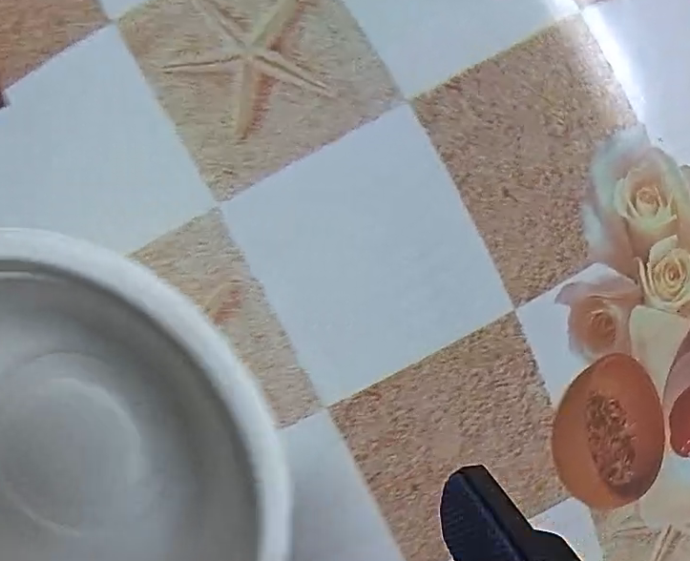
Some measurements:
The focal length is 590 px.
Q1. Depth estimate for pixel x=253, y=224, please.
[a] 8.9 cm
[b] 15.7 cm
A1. b

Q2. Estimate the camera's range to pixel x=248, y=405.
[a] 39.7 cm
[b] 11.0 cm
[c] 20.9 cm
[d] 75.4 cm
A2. b

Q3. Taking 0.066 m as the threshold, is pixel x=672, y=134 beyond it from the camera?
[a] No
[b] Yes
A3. b

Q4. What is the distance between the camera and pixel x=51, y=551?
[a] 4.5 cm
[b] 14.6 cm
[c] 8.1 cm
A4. b

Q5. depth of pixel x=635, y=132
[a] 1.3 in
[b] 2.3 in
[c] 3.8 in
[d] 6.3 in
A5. d

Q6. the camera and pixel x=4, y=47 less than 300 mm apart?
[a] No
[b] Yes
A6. b

